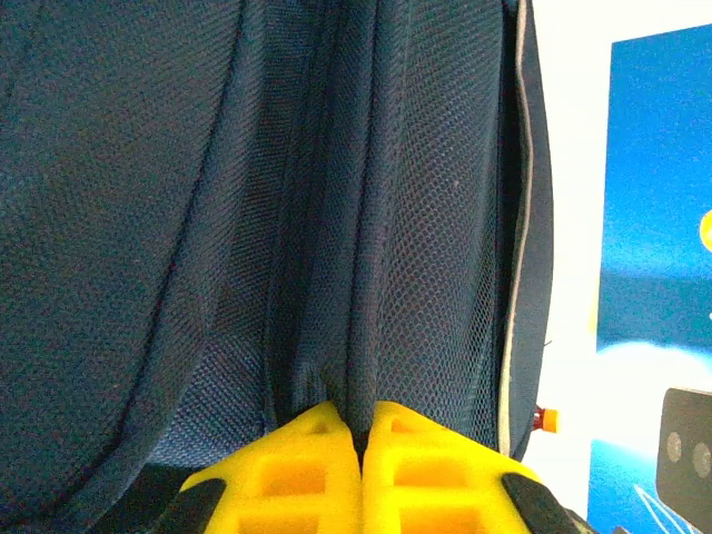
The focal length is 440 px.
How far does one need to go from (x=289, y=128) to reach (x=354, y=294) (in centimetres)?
5.5

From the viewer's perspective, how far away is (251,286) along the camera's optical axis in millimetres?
111

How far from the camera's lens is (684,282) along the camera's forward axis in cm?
54.8

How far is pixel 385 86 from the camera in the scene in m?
0.082

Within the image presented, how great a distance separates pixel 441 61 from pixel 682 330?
24.87 inches

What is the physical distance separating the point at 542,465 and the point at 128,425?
776 millimetres

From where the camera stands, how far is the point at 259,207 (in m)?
0.111

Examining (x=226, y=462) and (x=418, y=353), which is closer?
(x=226, y=462)

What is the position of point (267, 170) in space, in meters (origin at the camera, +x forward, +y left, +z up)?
(0.112, 0.023, 0.024)

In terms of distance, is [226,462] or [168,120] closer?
[226,462]

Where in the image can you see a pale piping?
[517, 278]

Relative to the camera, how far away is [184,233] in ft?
0.328

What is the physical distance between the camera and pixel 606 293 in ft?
1.971

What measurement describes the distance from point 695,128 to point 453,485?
61.5cm

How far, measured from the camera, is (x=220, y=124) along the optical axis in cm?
10.3

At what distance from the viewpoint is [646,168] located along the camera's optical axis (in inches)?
21.36

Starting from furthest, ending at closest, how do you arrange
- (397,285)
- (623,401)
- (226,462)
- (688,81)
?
(623,401), (688,81), (397,285), (226,462)

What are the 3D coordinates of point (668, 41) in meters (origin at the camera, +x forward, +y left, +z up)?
(0.504, -0.362, 0.261)
